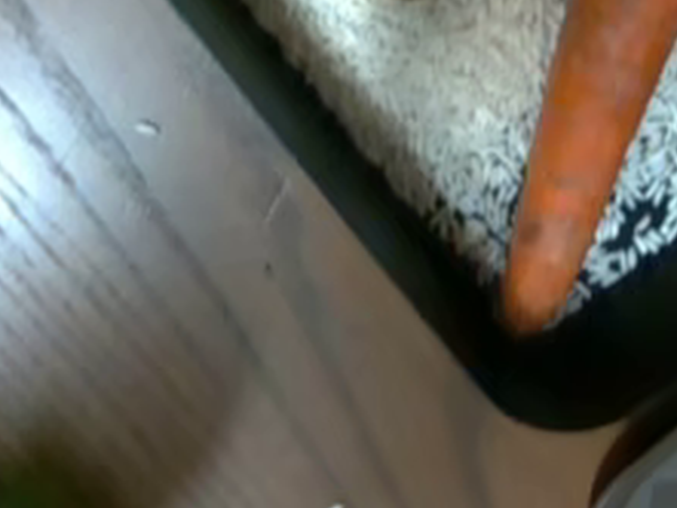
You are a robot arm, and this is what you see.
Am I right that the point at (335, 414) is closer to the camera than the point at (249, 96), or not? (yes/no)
No
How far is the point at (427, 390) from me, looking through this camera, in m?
0.283
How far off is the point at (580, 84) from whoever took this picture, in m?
0.232
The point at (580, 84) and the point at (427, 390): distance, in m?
0.098
